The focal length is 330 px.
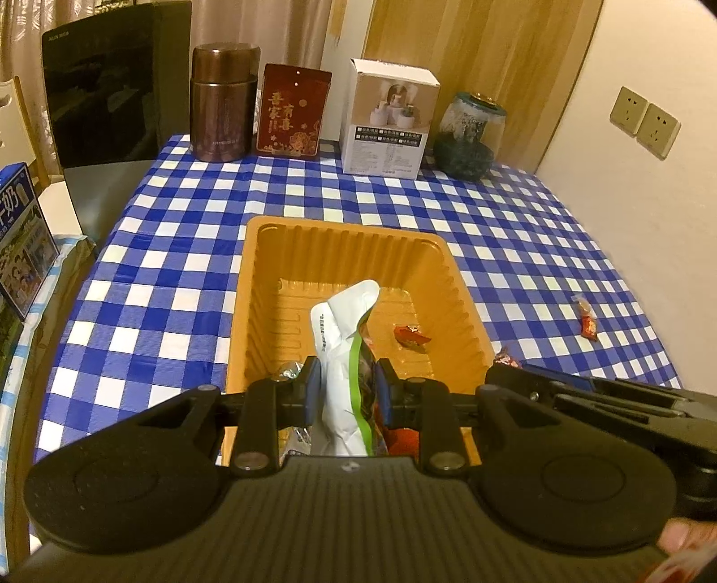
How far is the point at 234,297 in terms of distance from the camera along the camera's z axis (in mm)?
326

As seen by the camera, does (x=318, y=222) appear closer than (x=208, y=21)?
Yes

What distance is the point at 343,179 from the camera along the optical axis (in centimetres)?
52.8

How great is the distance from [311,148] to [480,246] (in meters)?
0.32

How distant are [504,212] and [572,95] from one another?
0.40 metres

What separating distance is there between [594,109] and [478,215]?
16.81 inches

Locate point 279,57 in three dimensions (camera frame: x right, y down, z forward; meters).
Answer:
(-0.289, -0.935, 1.129)

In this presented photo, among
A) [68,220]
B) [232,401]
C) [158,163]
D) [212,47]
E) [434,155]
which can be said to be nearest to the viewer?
[232,401]

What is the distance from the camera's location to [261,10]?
38.08 inches

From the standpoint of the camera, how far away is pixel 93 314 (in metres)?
0.27

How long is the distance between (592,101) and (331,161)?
61.3 cm

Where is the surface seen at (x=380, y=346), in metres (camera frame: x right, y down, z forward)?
(0.030, 0.062, 0.325)

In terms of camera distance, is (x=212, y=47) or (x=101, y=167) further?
(x=101, y=167)

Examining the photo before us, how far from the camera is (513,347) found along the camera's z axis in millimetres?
347

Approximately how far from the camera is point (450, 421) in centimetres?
7.5

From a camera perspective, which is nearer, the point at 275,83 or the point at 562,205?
the point at 275,83

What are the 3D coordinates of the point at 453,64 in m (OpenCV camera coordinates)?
(0.203, -0.427, 0.528)

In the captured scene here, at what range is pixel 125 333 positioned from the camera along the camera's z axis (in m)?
0.27

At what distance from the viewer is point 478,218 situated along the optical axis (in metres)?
0.52

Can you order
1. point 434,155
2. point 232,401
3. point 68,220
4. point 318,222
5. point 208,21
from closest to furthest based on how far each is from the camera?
point 232,401, point 318,222, point 434,155, point 68,220, point 208,21

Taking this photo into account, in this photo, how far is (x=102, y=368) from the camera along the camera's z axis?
23.7 centimetres

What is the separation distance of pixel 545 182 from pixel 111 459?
2.979 feet

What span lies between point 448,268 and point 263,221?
192mm
